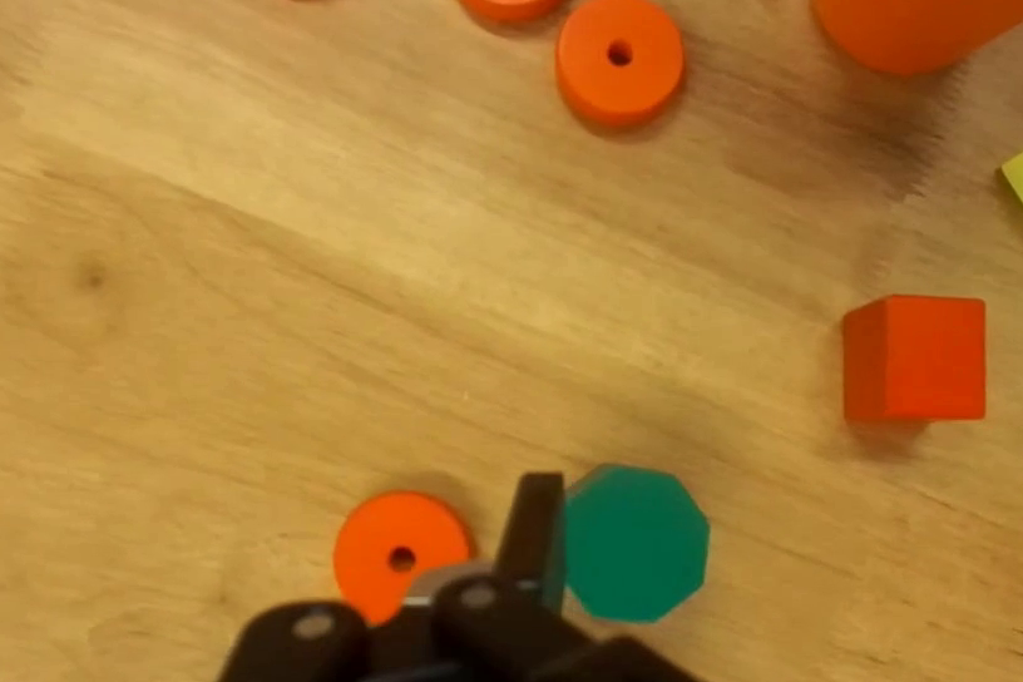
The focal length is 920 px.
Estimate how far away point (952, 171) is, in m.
0.283
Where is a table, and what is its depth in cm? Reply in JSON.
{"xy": [204, 297], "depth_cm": 25.3}
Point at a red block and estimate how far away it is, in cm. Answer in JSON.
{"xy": [929, 360], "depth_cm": 24.3}
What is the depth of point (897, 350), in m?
0.242
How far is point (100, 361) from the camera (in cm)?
24.8
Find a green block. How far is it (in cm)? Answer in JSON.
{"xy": [638, 545], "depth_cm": 22.4}
